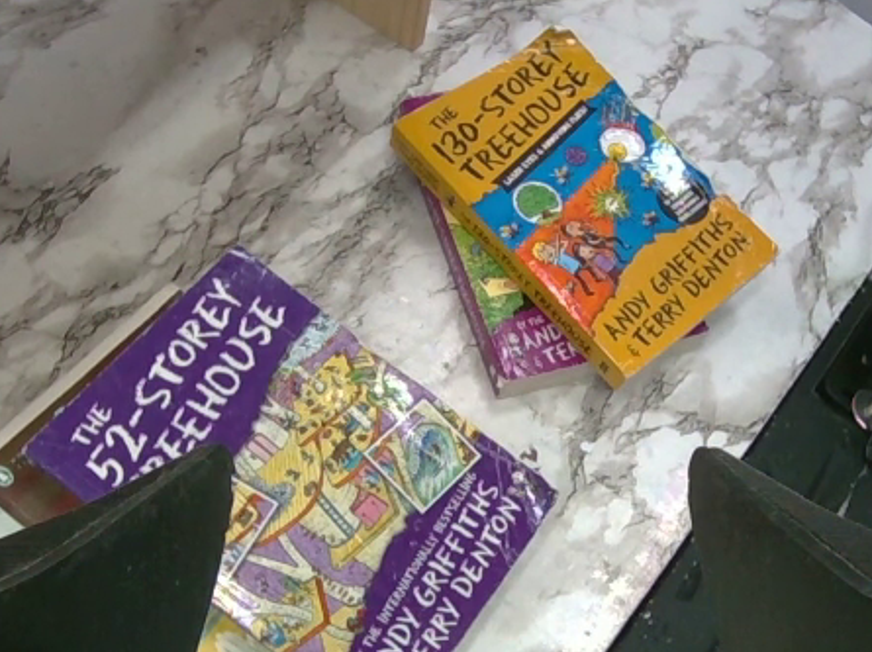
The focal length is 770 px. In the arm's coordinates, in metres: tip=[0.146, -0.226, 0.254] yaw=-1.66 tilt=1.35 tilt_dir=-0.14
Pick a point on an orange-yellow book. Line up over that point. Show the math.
Orange-yellow book: at (569, 183)
Going straight down, the gripper lands at: (379, 621)
Offset right in the image ≈ 0.093 m
Offset up in the image ≈ 0.244 m
Image right, in the arm's axes = (cos(yaw), sin(yaw)) = (cos(-1.66), sin(-1.66)) = (-0.089, -0.996)
Image up, in the arm's axes = (-sin(yaw), cos(yaw)) = (0.996, -0.089)
Move = offset right × image right + offset up × image up = 0.093 × (-0.089, -0.996) + 0.244 × (0.996, -0.089) = (0.235, -0.114) m
New position = tip + move = (0.146, -0.226) + (0.235, -0.114) = (0.381, -0.340) m
Length of the move = √(0.235² + (-0.114)²) = 0.261 m
Lined up before the move (within 0.02 m)? 0.261 ≥ 0.02, so no
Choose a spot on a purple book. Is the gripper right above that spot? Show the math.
Purple book: at (381, 515)
Going straight down, the gripper lands at: (379, 621)
Offset right in the image ≈ -0.002 m
Offset up in the image ≈ 0.044 m
Image right, in the arm's axes = (cos(yaw), sin(yaw)) = (cos(-1.66), sin(-1.66)) = (-0.089, -0.996)
Image up, in the arm's axes = (-sin(yaw), cos(yaw)) = (0.996, -0.089)
Move = offset right × image right + offset up × image up = -0.002 × (-0.089, -0.996) + 0.044 × (0.996, -0.089) = (0.044, -0.002) m
New position = tip + move = (0.146, -0.226) + (0.044, -0.002) = (0.190, -0.228) m
Length of the move = √(0.044² + (-0.002)²) = 0.044 m
Lined up (within 0.02 m)? 0.044 ≥ 0.02, so no
